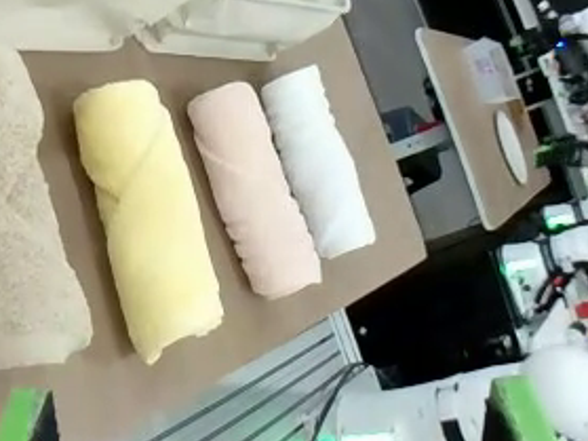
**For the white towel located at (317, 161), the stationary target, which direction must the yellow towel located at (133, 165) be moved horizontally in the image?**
right

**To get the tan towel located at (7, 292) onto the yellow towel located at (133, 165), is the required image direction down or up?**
up

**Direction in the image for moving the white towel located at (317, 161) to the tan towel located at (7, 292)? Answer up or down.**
down

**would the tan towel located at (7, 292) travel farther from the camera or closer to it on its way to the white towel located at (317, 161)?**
farther

